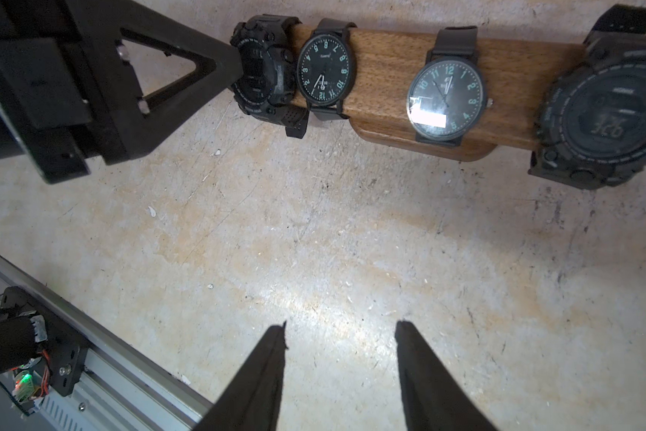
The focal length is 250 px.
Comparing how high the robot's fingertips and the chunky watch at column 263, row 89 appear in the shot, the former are lower.
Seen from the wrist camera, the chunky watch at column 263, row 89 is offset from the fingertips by 5.1 centimetres to the left.
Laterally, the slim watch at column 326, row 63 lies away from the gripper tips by 0.9 centimetres to the left.
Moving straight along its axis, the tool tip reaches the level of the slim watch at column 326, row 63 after 11.9 centimetres.
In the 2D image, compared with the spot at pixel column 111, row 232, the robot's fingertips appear lower.
